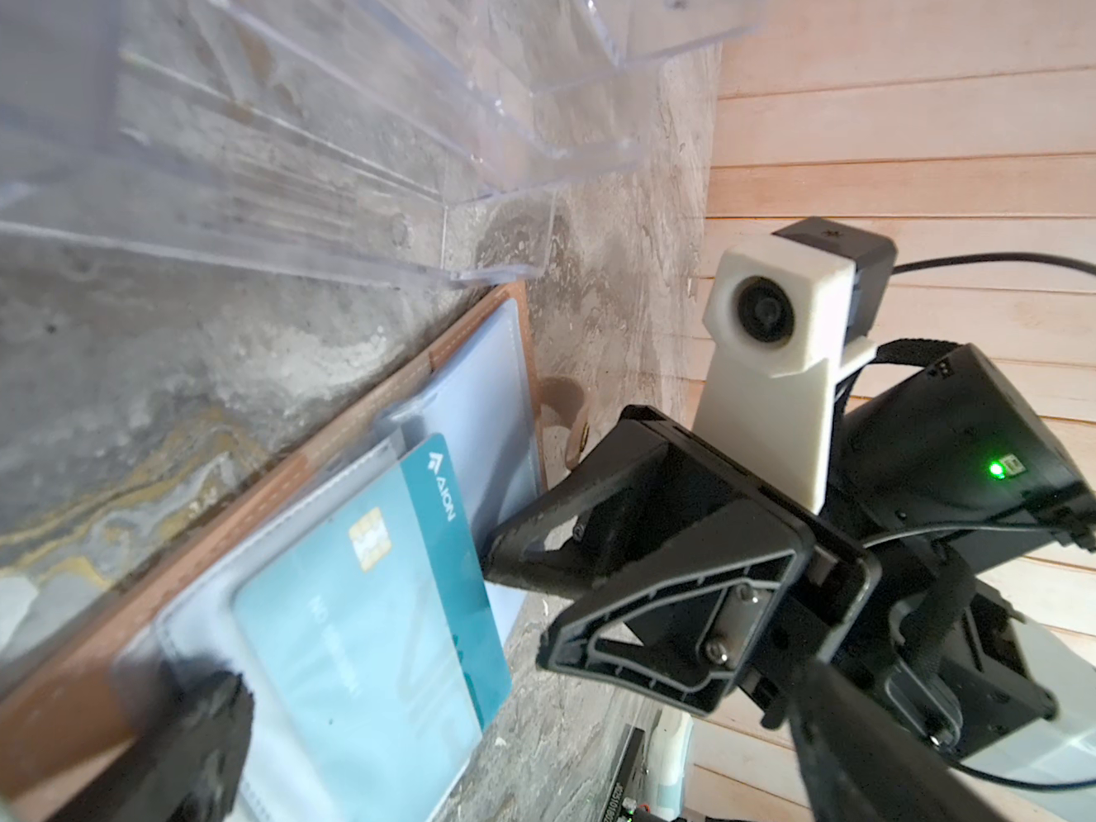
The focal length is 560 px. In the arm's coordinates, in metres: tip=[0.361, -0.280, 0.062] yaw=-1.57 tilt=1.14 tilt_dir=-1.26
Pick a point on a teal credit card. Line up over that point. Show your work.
Teal credit card: pixel (367, 628)
Where the gripper would land: (325, 620)
Error right in the image ≈ 0.012 m
Error up in the image ≈ -0.009 m
Image right, in the arm's axes = (cos(yaw), sin(yaw)) = (cos(-1.57), sin(-1.57)) = (0.001, -1.000)
Image up, in the arm's axes = (-sin(yaw), cos(yaw)) = (1.000, 0.001)
Move = error right × image right + error up × image up = 0.012 × (0.001, -1.000) + (-0.009) × (1.000, 0.001) = (-0.009, -0.012) m
Target = tip + move = (0.361, -0.280) + (-0.009, -0.012) = (0.352, -0.292) m
Distance to move = √((-0.009)² + (-0.012)²) = 0.015 m
Lined up before moving (within 0.02 m)? 0.015 < 0.02, so yes
